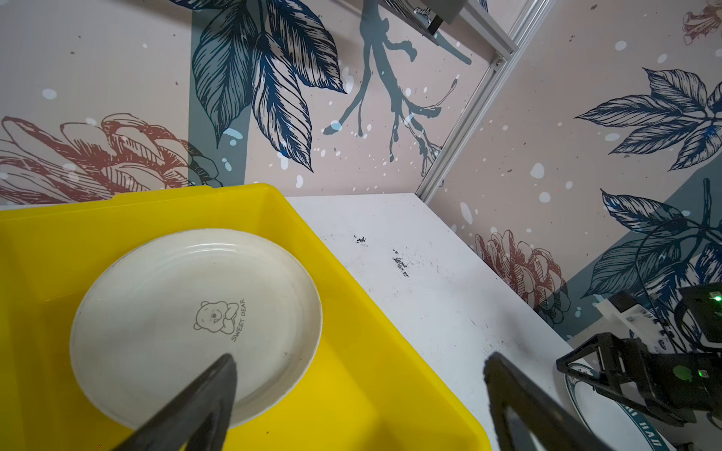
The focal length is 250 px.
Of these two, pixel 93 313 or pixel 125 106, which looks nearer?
pixel 93 313

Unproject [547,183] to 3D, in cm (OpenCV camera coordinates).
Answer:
(44.1, -8.0, 59.4)

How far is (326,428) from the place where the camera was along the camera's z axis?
0.829 ft

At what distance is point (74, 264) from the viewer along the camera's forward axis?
0.766 ft

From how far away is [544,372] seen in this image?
0.45 meters

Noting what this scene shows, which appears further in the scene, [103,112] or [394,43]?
[394,43]

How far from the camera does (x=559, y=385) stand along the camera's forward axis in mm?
438

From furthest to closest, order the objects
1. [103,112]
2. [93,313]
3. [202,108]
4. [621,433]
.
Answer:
[621,433] > [202,108] > [103,112] > [93,313]

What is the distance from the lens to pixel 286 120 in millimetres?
448

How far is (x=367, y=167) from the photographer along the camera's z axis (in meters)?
0.64

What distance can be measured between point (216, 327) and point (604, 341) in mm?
481

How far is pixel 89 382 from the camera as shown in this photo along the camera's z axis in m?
0.17

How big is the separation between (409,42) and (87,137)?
0.52 m

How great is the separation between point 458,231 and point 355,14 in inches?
23.29

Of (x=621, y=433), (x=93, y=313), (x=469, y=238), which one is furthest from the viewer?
(x=469, y=238)

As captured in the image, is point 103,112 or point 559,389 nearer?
point 103,112

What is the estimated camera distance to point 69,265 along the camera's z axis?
0.758ft

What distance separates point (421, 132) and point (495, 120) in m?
0.20

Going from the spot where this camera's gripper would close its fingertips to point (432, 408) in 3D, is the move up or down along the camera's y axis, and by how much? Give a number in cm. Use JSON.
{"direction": "down", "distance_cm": 11.4}

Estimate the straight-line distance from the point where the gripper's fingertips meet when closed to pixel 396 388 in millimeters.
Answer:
206

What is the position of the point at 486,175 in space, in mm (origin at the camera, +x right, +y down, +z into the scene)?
(351, -115, 701)

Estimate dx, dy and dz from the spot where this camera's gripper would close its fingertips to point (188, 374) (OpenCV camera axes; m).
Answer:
(-0.144, 0.071, 0.120)

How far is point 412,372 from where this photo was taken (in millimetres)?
246

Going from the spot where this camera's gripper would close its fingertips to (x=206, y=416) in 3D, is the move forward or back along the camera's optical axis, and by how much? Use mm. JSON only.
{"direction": "back", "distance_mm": 17}

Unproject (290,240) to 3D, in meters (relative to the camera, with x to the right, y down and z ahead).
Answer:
(-0.093, 0.026, 0.346)

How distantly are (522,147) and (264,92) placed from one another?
59.9 centimetres

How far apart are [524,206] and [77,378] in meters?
0.77
